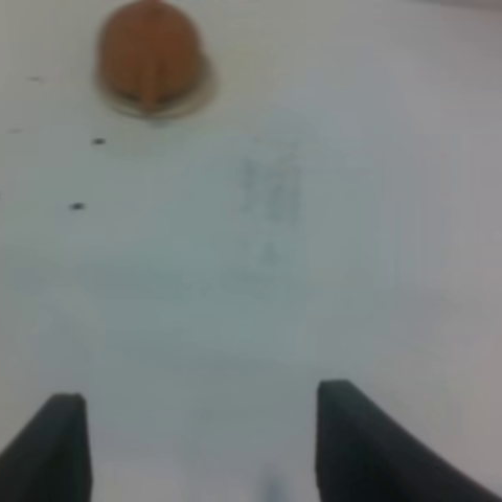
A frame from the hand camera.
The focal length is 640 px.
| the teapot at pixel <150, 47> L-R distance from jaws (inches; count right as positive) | -0.4 |
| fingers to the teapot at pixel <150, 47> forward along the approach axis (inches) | 16.8 |
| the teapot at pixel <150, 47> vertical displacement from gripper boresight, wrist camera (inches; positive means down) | -1.1 |
